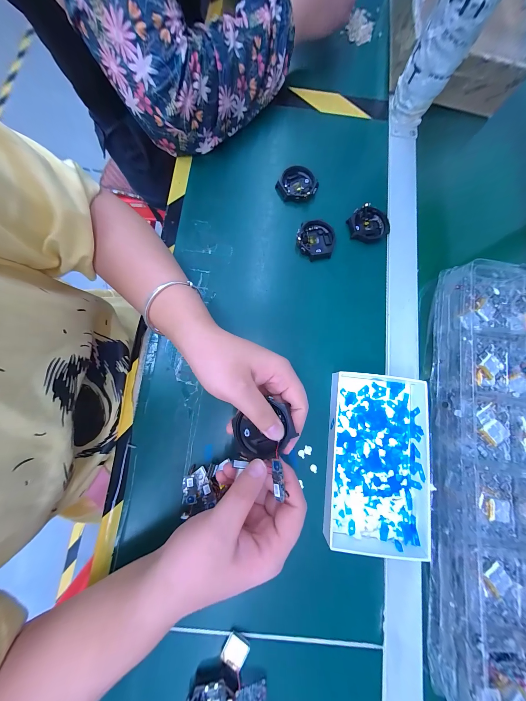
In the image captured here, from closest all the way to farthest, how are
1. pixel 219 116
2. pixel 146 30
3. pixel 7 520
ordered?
1. pixel 7 520
2. pixel 146 30
3. pixel 219 116

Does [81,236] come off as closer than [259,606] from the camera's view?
Yes

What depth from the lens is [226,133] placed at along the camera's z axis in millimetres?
317

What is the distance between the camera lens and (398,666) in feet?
0.754

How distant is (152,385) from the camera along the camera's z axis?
0.265 meters

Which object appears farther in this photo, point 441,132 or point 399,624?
point 441,132

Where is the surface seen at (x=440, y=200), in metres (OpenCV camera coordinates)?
(0.948, -0.797, 1.209)

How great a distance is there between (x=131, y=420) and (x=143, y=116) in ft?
1.188

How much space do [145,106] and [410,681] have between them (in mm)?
678

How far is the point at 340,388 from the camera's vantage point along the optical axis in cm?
27.0

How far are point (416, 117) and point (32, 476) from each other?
635 mm

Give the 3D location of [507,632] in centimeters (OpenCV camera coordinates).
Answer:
(21.9, 25.3, 20.4)

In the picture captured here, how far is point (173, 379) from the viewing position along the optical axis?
0.266 meters

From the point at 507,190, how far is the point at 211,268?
1.670 meters

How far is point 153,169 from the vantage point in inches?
19.77

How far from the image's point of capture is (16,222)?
0.588 feet

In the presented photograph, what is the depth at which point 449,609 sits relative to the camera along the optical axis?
220 mm

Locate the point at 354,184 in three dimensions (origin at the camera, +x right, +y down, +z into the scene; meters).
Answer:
(0.156, -0.281, 0.385)

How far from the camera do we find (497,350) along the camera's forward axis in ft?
0.825

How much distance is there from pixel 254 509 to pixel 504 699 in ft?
0.864

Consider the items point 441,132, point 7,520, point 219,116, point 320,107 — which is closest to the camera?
point 7,520

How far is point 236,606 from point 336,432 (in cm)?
21.1

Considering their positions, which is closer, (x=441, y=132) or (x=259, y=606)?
(x=259, y=606)
